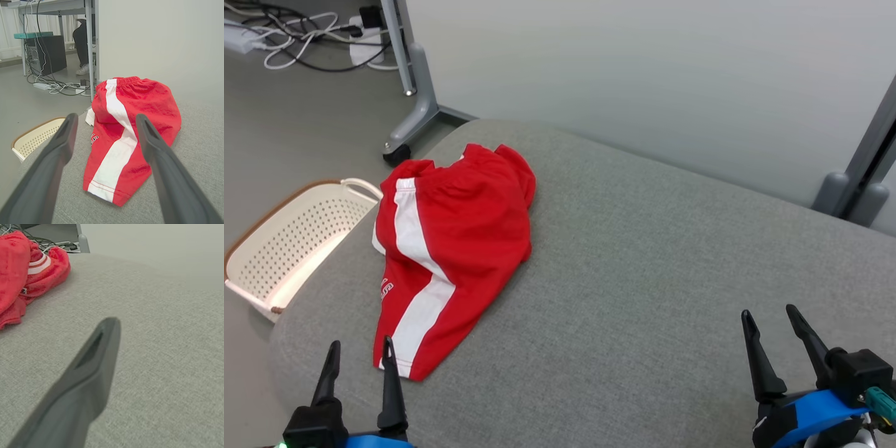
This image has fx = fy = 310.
Estimate how far from the lens the spot at x=116, y=408 is. In meters, please. Judging by eye, the spot at x=116, y=408 is 0.253 m from the camera.
The spot at x=206, y=431 nearer to the lens than the spot at x=80, y=259? yes
Out of the spot at x=215, y=292 and the spot at x=73, y=431, which one is the farther away? Given the spot at x=215, y=292 and the spot at x=73, y=431, the farther one from the lens is the spot at x=215, y=292.
